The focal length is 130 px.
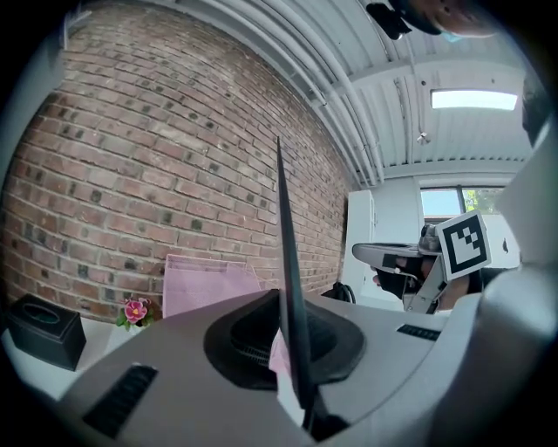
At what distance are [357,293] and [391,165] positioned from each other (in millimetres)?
2502

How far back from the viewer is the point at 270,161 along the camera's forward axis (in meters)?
0.686

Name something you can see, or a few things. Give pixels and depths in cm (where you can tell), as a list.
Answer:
- organizer (204, 280): 43.0 cm
- notebook (287, 262)

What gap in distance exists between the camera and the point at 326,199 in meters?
1.167

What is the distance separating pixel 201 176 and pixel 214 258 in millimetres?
320

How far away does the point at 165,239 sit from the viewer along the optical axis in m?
0.356

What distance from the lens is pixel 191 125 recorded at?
392mm

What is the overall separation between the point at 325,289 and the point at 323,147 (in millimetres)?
1425

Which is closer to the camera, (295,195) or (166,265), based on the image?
(166,265)

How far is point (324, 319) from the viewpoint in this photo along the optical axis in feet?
0.199

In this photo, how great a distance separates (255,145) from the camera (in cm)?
61.6

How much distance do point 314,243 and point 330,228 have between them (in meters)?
0.341

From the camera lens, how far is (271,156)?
0.692 meters

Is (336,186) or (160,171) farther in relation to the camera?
(336,186)

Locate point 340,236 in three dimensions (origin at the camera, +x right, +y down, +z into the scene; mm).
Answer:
(720, 134, 1418)

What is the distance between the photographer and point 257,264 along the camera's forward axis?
0.625m

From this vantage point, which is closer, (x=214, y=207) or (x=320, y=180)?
(x=214, y=207)

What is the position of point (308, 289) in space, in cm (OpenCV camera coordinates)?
(23.7, 50.4, 94.6)
